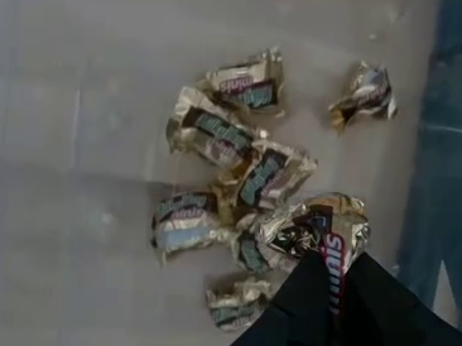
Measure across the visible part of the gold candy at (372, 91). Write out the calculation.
Actual size ~ 3.0 cm
Endpoints: (339, 100), (390, 87)
Size in the image = sqrt((390 - 339)**2 + (100 - 87)**2) = 53 px
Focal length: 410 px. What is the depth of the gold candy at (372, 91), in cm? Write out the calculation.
Depth = focal length * actual size / size in the image = 410 * 3.0 / 53 = 23.2 cm
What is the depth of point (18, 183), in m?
0.223
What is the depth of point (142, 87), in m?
0.225
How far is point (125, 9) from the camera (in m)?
0.217
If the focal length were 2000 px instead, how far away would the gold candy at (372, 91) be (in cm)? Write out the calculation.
Depth = focal length * actual size / size in the image = 2000 * 3.0 / 53 = 113.2 cm
